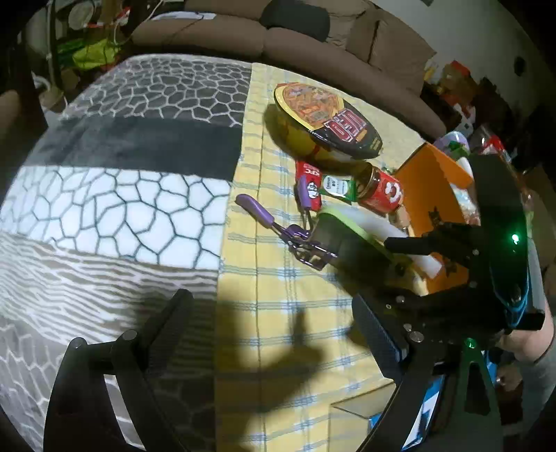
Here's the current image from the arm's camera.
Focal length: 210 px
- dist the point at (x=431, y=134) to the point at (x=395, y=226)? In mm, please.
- 1228 mm
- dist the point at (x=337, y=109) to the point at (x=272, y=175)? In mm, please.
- 158 mm
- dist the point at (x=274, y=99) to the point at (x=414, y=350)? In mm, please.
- 270 mm
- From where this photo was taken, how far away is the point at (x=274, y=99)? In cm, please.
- 22.5 cm
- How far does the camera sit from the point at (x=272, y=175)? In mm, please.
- 225 mm
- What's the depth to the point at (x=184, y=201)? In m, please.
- 0.184 m
